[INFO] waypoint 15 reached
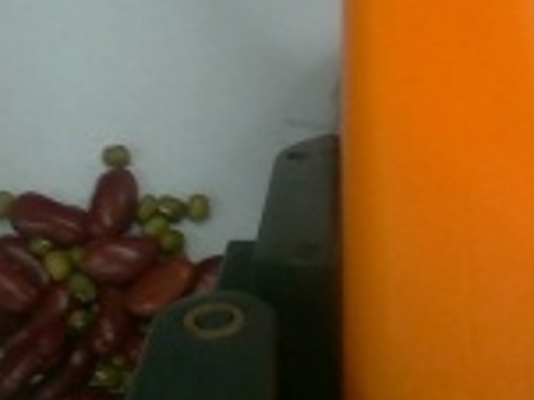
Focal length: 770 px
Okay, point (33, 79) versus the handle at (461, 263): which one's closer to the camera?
The handle at (461, 263) is closer.
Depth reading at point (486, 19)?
The depth is 82 mm.
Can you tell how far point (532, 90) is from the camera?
It's 79 mm away.
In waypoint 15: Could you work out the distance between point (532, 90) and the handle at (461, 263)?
Approximately 21 mm.
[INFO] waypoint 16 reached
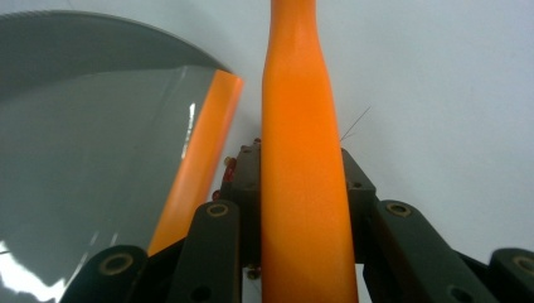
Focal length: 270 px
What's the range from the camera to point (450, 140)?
Roughly 151 mm.
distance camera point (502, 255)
About 58 mm from the camera.
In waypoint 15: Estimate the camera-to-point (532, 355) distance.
The camera is 68 mm from point (532, 355).
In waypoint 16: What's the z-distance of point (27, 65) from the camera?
Roughly 167 mm.
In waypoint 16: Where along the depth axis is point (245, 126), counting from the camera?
Point (245, 126) sits about 153 mm away.
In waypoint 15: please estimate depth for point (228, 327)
About 73 mm.
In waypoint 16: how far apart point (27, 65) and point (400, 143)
My estimate is 226 mm.
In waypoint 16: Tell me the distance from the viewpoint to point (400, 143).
Maybe 150 mm.
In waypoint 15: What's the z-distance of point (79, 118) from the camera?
Maybe 154 mm.
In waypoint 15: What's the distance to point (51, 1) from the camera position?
It's 163 mm away.
